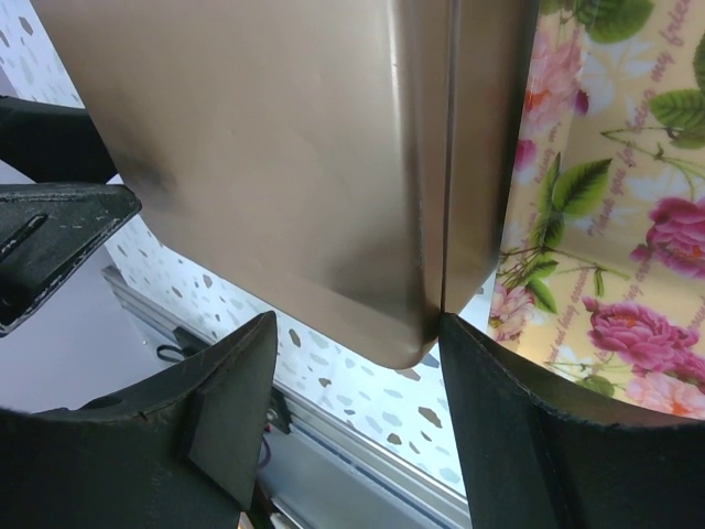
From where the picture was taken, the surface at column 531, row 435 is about 7.1 cm away.
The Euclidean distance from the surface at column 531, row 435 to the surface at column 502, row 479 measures 2.0 cm.
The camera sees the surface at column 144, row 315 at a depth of 62.6 cm.
